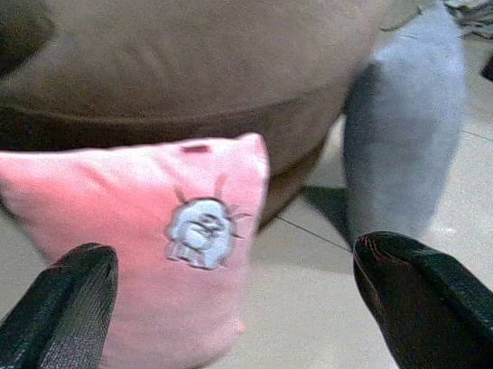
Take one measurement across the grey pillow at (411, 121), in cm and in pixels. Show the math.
Real size ≈ 16.7 cm
Edges: (347, 117), (459, 125)
Size in pixels = √((459 - 347)² + (125 - 117)²) = 112 px
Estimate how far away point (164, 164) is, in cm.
34.9
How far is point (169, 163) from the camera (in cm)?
35.0
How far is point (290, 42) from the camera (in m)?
0.437
